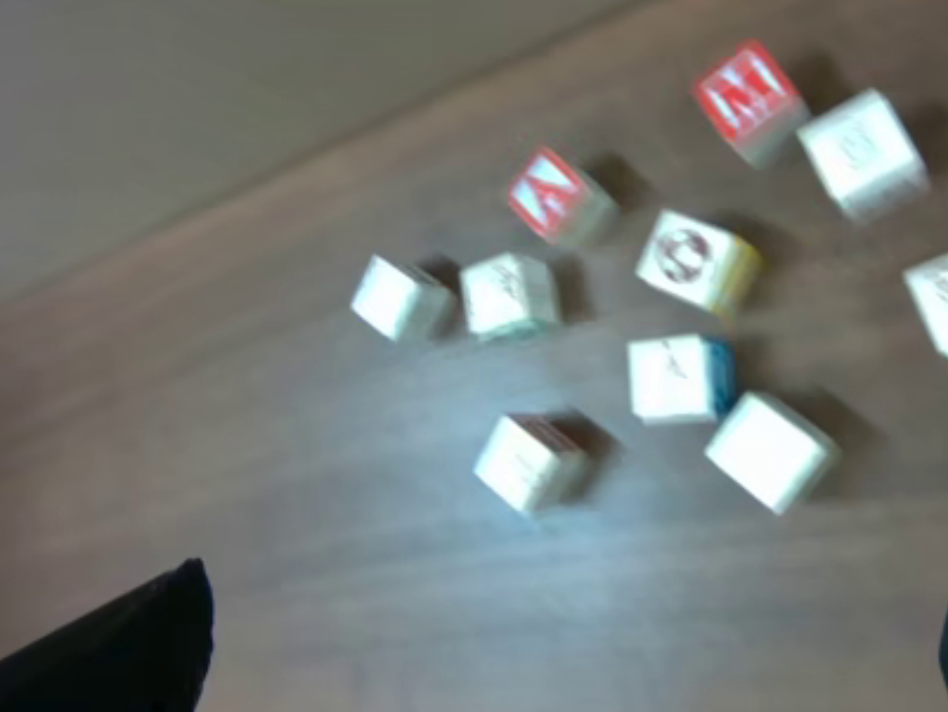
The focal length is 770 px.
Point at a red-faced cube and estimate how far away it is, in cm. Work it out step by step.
Pixel: (755, 107)
Endpoints: (722, 65), (784, 145)
Span in pixels = sqrt((784 - 722)**2 + (145 - 65)**2) = 101 px
Real span ~ 4.0 cm
Distance from the camera = focal length * real span / span in pixels = 770 * 4.0 / 101 = 30.5 cm
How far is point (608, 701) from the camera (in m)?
0.323
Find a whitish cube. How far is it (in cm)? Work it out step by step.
Pixel: (769, 450)
Endpoints: (742, 487), (798, 416)
Span in pixels = sqrt((798 - 742)**2 + (487 - 416)**2) = 90 px
Real span ~ 3.2 cm
Distance from the camera = focal length * real span / span in pixels = 770 * 3.2 / 90 = 27.4 cm
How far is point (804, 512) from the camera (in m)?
0.293
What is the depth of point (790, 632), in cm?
29.1
